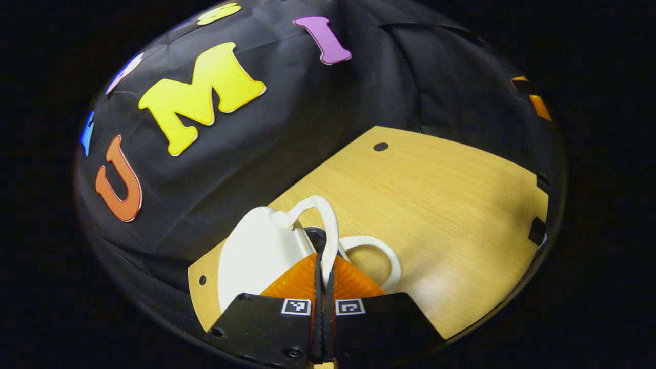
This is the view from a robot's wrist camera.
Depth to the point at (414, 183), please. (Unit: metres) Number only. 0.385
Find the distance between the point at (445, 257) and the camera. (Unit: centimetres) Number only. 22.0
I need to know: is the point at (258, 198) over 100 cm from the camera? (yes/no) no
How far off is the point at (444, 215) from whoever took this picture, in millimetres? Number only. 287
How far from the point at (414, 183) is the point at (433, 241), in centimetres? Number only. 18.7
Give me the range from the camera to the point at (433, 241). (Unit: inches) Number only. 10.1
